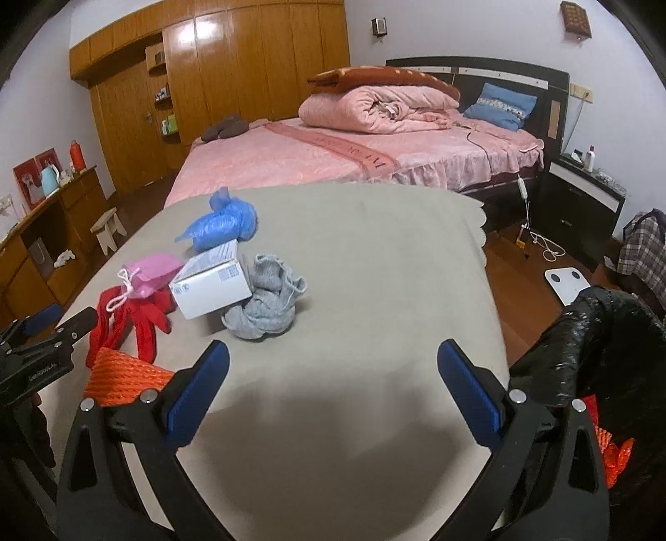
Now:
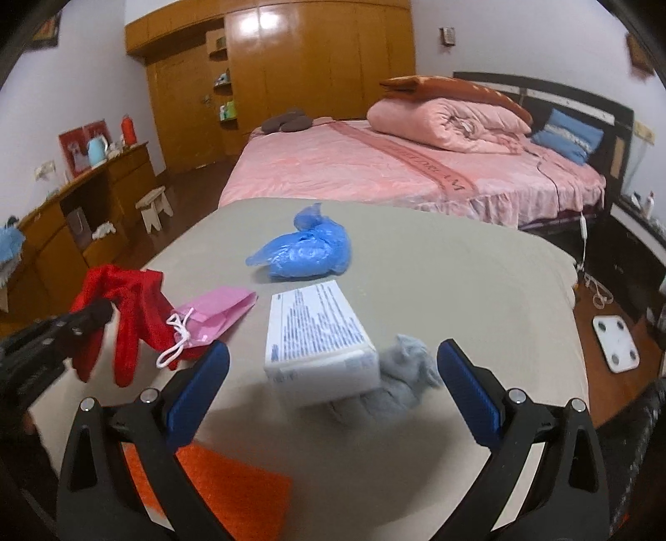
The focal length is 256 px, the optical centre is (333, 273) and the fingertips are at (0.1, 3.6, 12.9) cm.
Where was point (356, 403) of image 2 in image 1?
[237, 312]
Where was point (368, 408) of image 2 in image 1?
[248, 315]
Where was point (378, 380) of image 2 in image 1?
[248, 288]
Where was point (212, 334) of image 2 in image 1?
[149, 291]
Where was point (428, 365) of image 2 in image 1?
[285, 273]
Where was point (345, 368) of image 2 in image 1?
[219, 277]
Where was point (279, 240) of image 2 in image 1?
[199, 220]
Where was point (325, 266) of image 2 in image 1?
[232, 234]
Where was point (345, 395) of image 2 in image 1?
[226, 303]
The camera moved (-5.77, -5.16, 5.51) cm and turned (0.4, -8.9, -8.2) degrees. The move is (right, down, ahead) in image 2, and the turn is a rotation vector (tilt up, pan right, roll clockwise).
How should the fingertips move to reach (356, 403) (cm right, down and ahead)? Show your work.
In image 1: (237, 312)
Lens distortion: too large to triangulate
Estimated depth ≈ 12.9 cm
Right of the camera ≈ 1.3 cm
Down from the camera ≈ 7.2 cm
Offset = (right, down, depth) - fingertips = (1.3, 7.2, 12.9) - (0.1, 3.6, 12.9) = (1.2, 3.6, 0.0) cm
If I closed now, would that point be between the fingertips? no
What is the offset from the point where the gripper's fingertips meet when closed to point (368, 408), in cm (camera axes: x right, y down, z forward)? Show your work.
In image 1: (248, 315)
Lens distortion: too large to triangulate
Estimated depth ≈ 12.9 cm
Right of the camera ≈ 1.9 cm
Down from the camera ≈ 7.6 cm
Offset = (right, down, depth) - fingertips = (1.9, 7.6, 12.9) - (0.1, 3.6, 12.9) = (1.8, 4.0, 0.0) cm
If I closed now, would that point be between the fingertips? no
